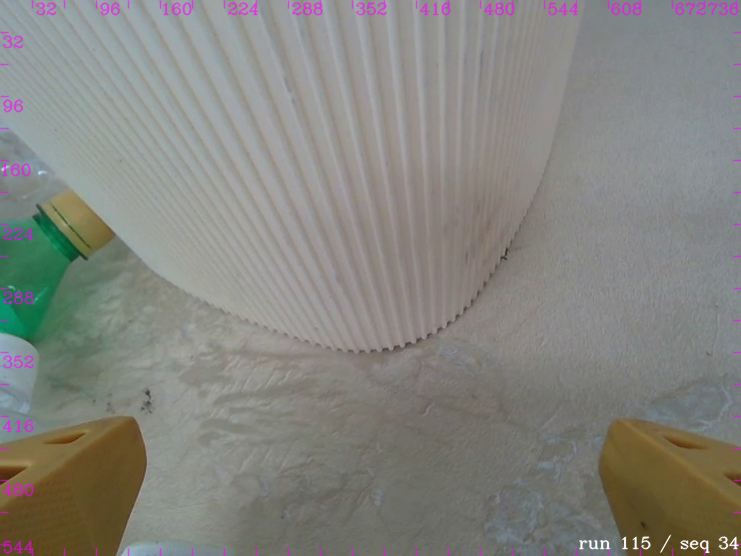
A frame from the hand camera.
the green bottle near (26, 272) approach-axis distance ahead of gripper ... 108 mm
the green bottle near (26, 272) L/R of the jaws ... left
